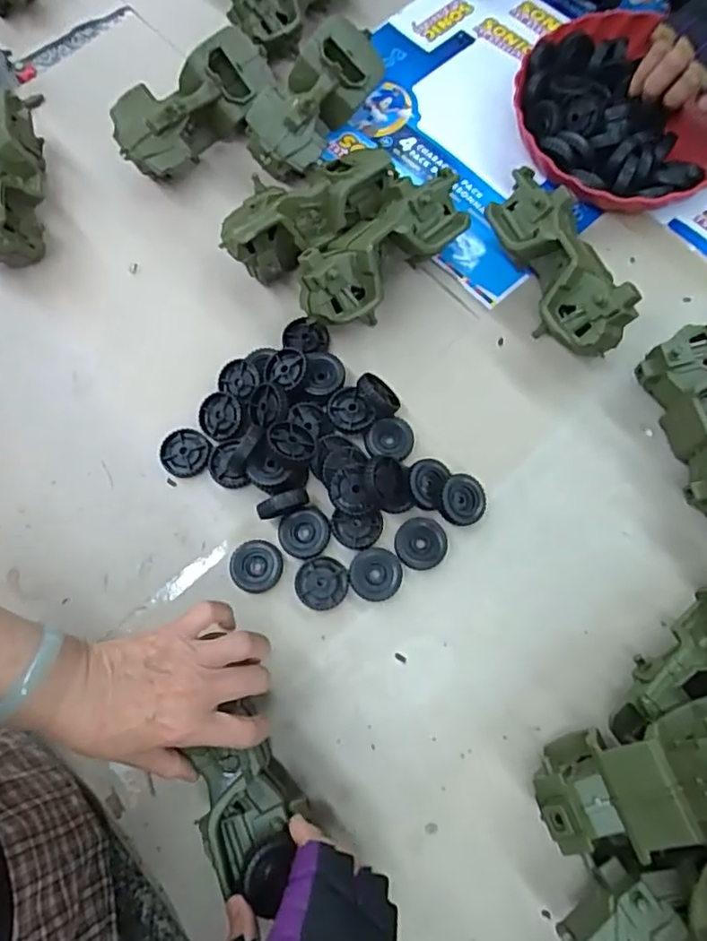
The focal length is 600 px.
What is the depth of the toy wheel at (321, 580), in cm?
50.5
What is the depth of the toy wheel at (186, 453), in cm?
54.5
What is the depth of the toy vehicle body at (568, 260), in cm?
55.7
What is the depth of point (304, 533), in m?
0.51
